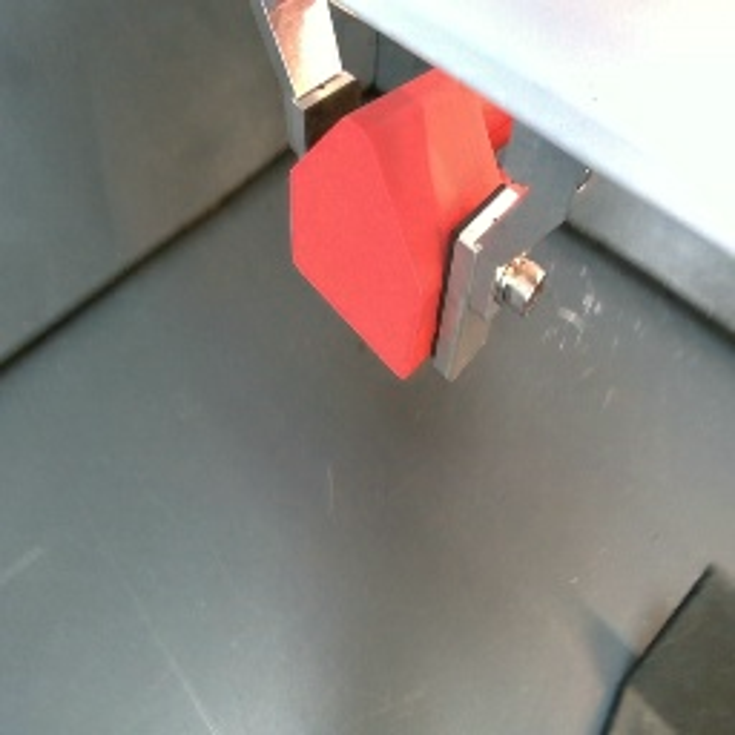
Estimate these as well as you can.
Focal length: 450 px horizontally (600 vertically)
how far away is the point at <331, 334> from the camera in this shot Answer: 0.220m.
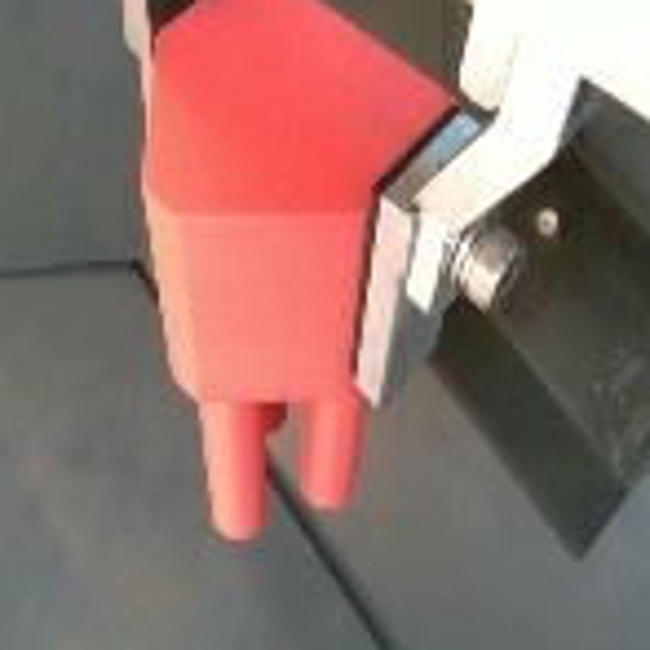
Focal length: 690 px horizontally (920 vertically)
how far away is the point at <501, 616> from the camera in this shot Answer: 0.386m.
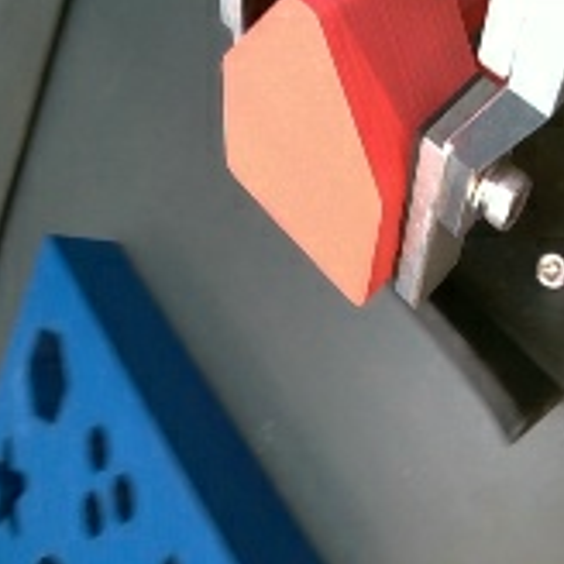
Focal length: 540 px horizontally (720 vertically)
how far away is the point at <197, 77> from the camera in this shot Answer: 0.318m.
